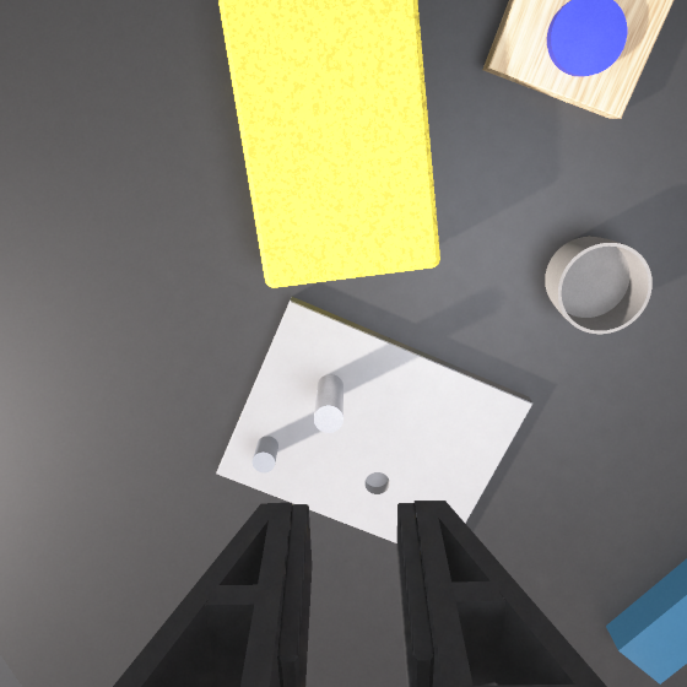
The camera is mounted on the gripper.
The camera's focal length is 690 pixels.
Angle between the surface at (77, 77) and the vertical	90 degrees
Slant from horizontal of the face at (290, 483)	0 degrees
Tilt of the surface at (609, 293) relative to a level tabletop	0 degrees
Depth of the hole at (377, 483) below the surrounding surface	0.007 m
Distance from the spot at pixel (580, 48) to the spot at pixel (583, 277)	0.097 m
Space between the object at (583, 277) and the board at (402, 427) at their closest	0.044 m
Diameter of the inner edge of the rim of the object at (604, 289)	0.037 m
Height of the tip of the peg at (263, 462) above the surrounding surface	0.017 m
